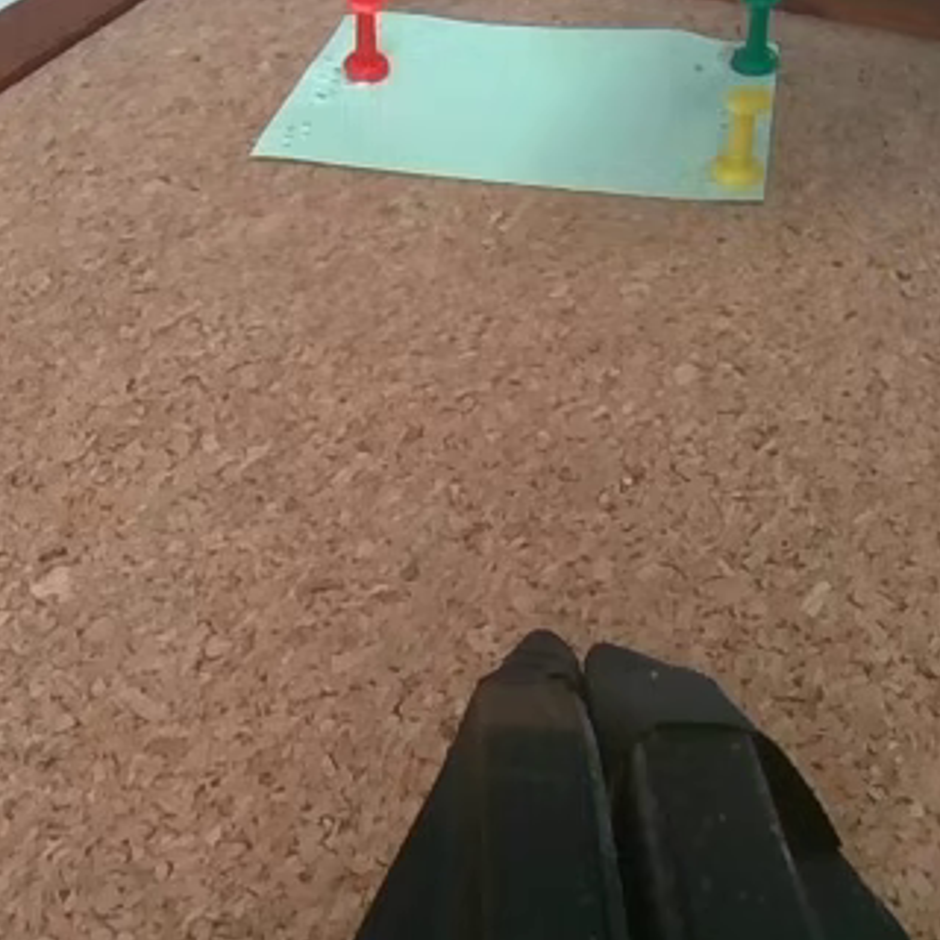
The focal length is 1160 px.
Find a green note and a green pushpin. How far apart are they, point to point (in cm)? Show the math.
Green note: pixel (536, 107), depth ~ 18.0 cm
Green pushpin: pixel (753, 57), depth ~ 18.5 cm
Difference across the image ~ 3.7 cm
Depth difference = 18.5 - 18.0 = 0.5 cm
Straight-line distance = sqrt(difference across the image**2 + depth difference**2) = sqrt(3.7**2 + 0.5**2) = 3.7 cm
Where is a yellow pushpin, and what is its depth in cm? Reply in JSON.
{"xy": [738, 168], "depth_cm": 16.6}
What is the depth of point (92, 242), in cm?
15.9
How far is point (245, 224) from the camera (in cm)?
16.0
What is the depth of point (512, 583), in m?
0.117
